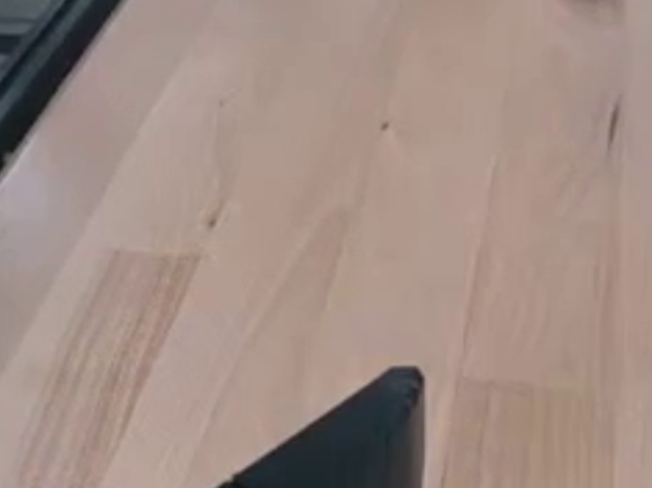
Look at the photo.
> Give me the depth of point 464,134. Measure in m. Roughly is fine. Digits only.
0.34
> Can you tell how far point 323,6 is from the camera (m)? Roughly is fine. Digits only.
0.42
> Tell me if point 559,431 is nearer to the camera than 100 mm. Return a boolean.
false
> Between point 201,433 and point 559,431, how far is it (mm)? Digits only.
101
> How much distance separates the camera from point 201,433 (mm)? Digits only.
264
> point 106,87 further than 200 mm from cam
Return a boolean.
true
